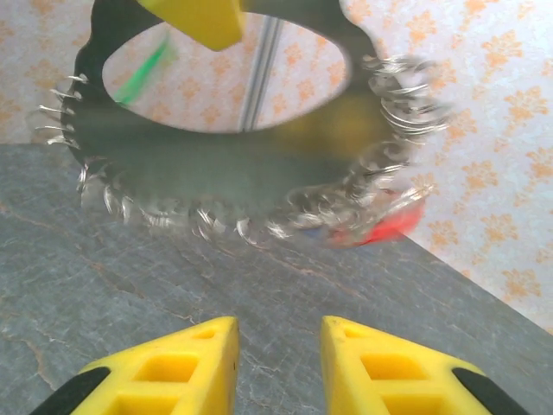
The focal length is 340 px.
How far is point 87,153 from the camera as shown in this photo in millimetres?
177

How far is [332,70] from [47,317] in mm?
678

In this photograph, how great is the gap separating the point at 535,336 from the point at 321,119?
1.805ft

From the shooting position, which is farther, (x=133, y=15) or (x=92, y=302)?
(x=92, y=302)

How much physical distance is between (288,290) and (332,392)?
36.5cm

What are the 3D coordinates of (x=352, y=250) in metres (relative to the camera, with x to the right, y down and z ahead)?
(0.121, 0.076, 0.563)

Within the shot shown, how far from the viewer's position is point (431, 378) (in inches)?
2.40

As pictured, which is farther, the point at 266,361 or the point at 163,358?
the point at 266,361

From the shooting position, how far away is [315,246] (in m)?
0.543

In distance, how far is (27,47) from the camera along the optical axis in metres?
0.550

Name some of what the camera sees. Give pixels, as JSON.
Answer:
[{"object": "keyring", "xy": [216, 169]}]

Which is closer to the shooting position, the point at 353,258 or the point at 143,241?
the point at 143,241

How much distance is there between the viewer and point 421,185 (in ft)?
2.105

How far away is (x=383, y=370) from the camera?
7.3 cm

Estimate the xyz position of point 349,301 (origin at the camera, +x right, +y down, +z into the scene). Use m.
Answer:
(0.094, 0.130, 0.454)

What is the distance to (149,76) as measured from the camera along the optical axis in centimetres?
70.8

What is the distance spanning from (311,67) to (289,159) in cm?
68.4

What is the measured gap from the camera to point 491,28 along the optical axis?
0.522 metres
